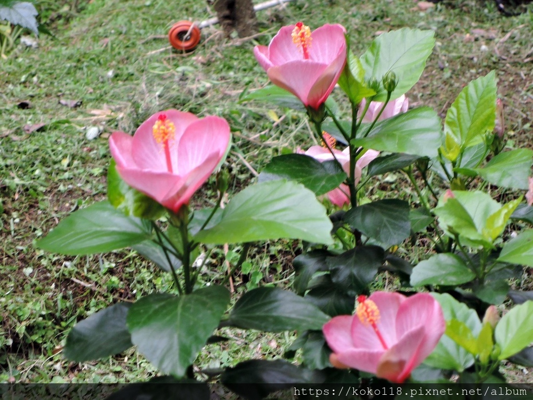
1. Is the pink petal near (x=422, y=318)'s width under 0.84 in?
nope
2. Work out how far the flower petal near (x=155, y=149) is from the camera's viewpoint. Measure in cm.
About 55.3 cm.
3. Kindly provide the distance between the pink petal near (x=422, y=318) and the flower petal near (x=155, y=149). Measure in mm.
That's roughly 209 mm.
